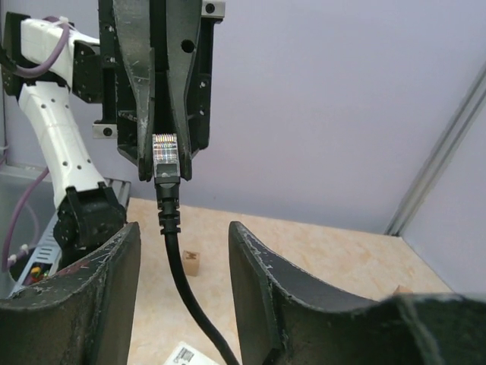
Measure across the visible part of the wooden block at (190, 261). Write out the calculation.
Physical size ≈ 4.1 cm
Endpoints: (190, 251), (190, 275)
Size in pixels = 275 - 251 = 24 px
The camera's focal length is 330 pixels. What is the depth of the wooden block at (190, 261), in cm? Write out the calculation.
Distance = focal length · physical size / size in pixels = 330 · 4.1 / 24 = 56.4 cm
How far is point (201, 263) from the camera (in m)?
0.602
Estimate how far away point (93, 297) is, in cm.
7.6
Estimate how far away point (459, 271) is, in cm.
71.8
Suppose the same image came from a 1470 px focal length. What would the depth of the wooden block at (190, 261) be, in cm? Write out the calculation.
Distance = focal length · physical size / size in pixels = 1470 · 4.1 / 24 = 251.1 cm
